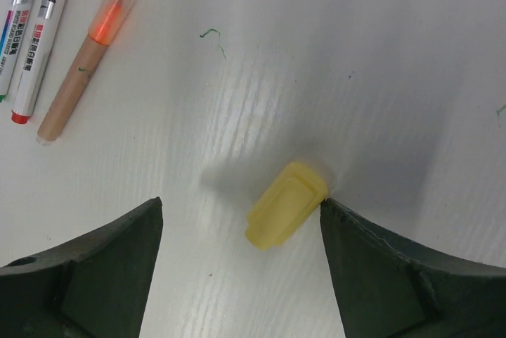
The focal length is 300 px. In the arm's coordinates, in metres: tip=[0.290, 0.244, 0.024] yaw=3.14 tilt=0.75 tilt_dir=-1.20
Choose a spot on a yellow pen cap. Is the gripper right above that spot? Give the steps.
Yellow pen cap: pixel (287, 204)
Going straight down, the gripper lands at: (250, 195)
Error right in the picture ≈ 0.022 m
Error up in the picture ≈ 0.001 m
Picture right, in the arm's axes = (cos(yaw), sin(yaw)) = (cos(3.14), sin(3.14)) = (-1.000, 0.002)
Picture up, in the arm's axes = (-sin(yaw), cos(yaw)) = (-0.002, -1.000)
Move = error right * picture right + error up * picture up = 0.022 * (-1.000, 0.002) + 0.001 * (-0.002, -1.000) = (-0.022, -0.001) m
Target = tip + move = (0.290, 0.244) + (-0.022, -0.001) = (0.268, 0.243) m
Length of the move = sqrt((-0.022)^2 + (-0.001)^2) = 0.022 m
Lined up (within 0.02 m)? 0.022 >= 0.02, so no
